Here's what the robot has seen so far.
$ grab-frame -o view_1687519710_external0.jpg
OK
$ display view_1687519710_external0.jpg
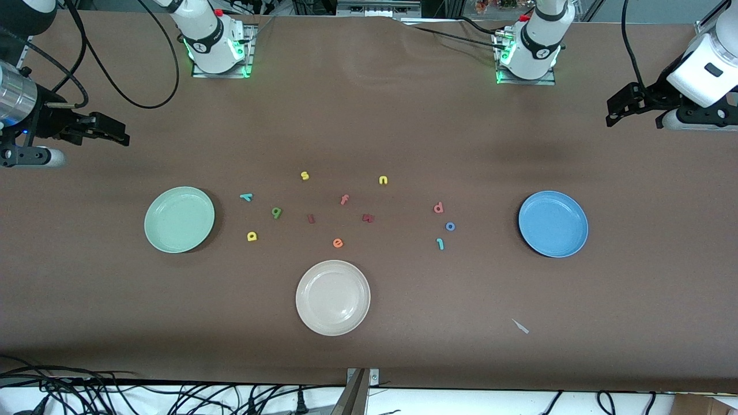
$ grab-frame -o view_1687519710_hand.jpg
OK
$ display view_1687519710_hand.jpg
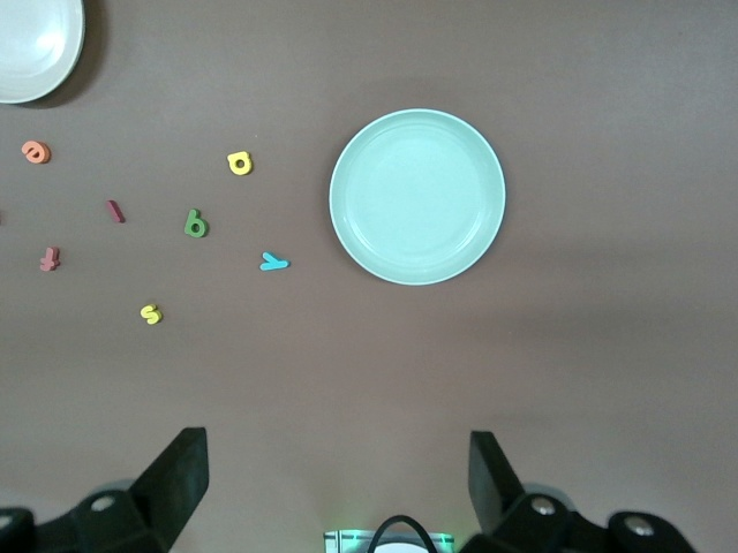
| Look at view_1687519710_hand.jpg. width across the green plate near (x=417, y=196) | 20.0 centimeters. |
